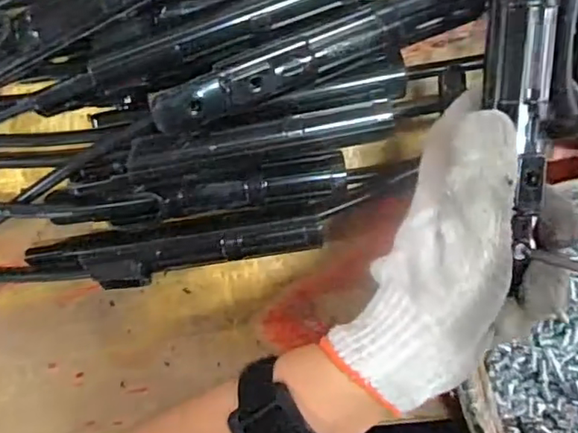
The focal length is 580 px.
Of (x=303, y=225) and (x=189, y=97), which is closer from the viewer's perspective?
(x=189, y=97)

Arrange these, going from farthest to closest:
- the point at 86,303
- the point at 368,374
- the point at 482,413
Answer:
the point at 86,303 → the point at 482,413 → the point at 368,374

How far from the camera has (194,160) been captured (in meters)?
0.338

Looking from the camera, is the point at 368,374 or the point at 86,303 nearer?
the point at 368,374

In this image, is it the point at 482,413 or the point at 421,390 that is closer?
the point at 421,390

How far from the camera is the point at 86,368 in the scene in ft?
1.288

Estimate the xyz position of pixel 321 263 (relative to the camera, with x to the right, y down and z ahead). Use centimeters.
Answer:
(2.1, 3.1, 38.9)

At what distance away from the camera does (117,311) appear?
390 mm

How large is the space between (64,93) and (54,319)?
15.9cm

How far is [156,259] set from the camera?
0.362 metres

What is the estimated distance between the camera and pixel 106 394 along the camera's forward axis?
393mm

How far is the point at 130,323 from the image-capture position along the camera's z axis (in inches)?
15.35

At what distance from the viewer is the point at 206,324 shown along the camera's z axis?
391 mm

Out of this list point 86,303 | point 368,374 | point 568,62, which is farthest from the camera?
point 86,303

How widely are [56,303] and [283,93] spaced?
211 millimetres

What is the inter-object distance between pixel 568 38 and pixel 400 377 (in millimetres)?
183

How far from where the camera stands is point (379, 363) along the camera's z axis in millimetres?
274

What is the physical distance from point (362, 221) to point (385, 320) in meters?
0.118

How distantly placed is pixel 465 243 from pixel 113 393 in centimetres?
26.2

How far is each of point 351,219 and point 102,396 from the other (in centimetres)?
21.1

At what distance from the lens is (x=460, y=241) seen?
0.873 feet

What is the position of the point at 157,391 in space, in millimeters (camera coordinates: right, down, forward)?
(-91, 121, 393)

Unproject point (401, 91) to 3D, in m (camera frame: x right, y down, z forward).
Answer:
(0.066, -0.074, 0.354)
